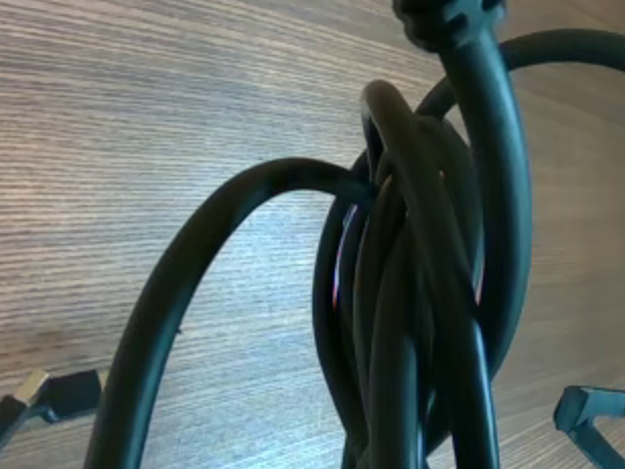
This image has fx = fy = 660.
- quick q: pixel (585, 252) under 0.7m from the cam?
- Yes
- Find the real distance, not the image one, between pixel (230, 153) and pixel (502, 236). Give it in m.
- 0.214m
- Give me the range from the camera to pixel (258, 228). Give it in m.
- 0.312m
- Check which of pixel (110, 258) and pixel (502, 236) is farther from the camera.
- Pixel (110, 258)
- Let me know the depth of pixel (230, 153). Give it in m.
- 0.298m
